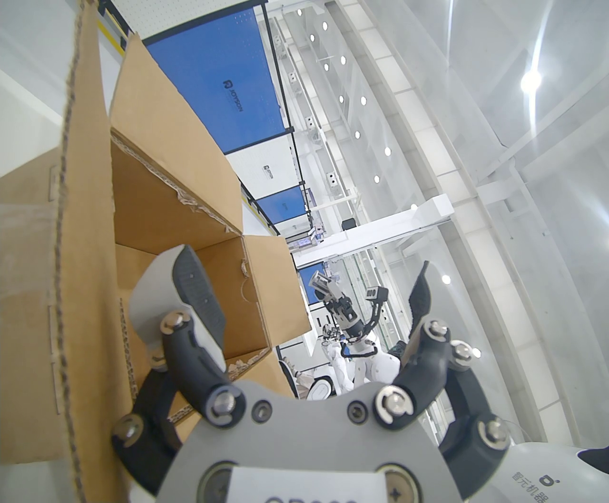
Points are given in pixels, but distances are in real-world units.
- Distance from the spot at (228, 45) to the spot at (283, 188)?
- About 233 cm
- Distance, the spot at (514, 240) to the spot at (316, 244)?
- About 418 cm
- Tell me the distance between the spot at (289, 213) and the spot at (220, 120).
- About 253 cm
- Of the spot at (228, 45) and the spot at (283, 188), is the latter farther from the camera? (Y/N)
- Y
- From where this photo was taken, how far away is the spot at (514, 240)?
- About 428 cm
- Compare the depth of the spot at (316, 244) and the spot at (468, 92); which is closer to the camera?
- The spot at (468, 92)
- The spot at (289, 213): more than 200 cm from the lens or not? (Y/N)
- Y
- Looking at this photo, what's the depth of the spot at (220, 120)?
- About 245 cm
